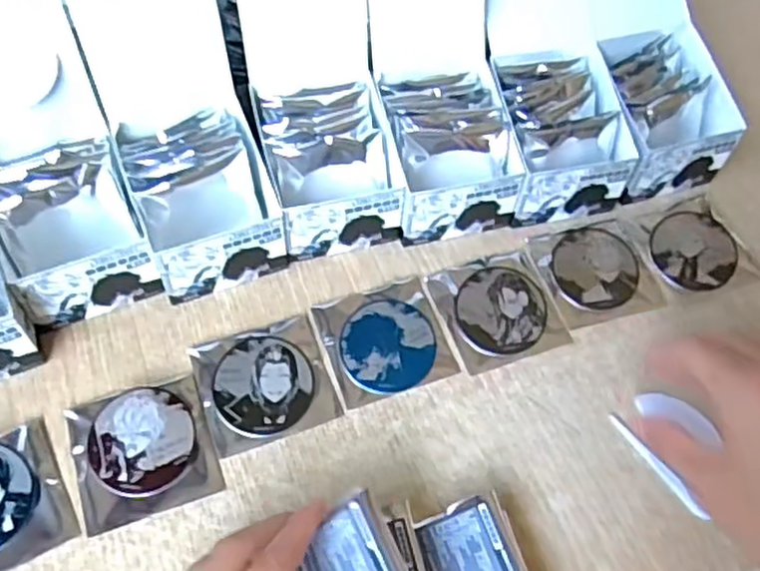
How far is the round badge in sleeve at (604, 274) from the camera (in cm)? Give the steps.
Edge pixels: (526, 239), (665, 303)
Physical size: about 9.6 cm
Size in pixels = sqrt((665 - 526)^2 + (303 - 239)^2) = 153 px
Focal length: about 710 px
Depth = focal length * physical size / size in pixels = 710 * 9.6 / 153 = 44.5 cm
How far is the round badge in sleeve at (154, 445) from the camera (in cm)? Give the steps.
Edge pixels: (76, 475), (210, 434)
Physical size: about 7.3 cm
Size in pixels = sqrt((210 - 76)^2 + (475 - 434)^2) = 140 px
Depth = focal length * physical size / size in pixels = 710 * 7.3 / 140 = 37.0 cm
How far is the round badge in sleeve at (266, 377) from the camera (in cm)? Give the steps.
Edge pixels: (202, 405), (324, 364)
Physical size: about 7.1 cm
Size in pixels = sqrt((324 - 202)^2 + (405 - 364)^2) = 129 px
Depth = focal length * physical size / size in pixels = 710 * 7.1 / 129 = 39.1 cm
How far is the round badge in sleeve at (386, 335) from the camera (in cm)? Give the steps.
Edge pixels: (329, 361), (439, 323)
Physical size: about 6.8 cm
Size in pixels = sqrt((439 - 329)^2 + (361 - 323)^2) = 116 px
Depth = focal length * physical size / size in pixels = 710 * 6.8 / 116 = 41.6 cm
